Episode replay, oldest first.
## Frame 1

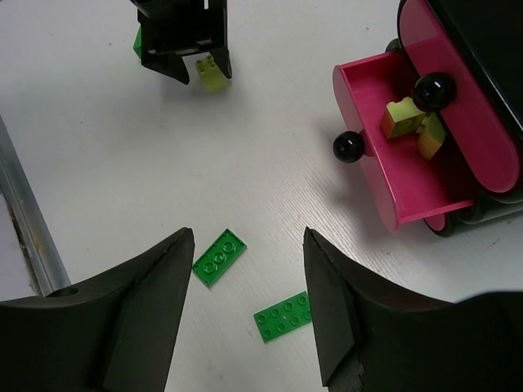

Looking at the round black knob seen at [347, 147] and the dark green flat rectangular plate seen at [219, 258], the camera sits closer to the round black knob.
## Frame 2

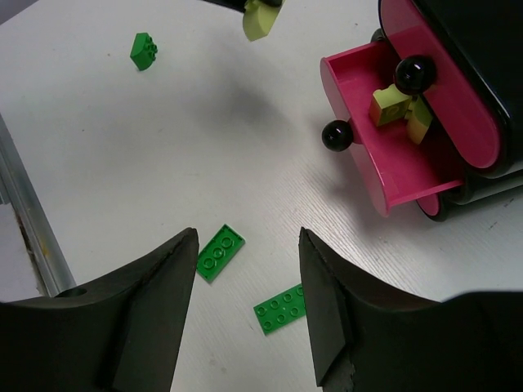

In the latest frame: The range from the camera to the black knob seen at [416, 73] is 245 millimeters.
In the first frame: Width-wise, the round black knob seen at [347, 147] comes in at 29 millimeters.
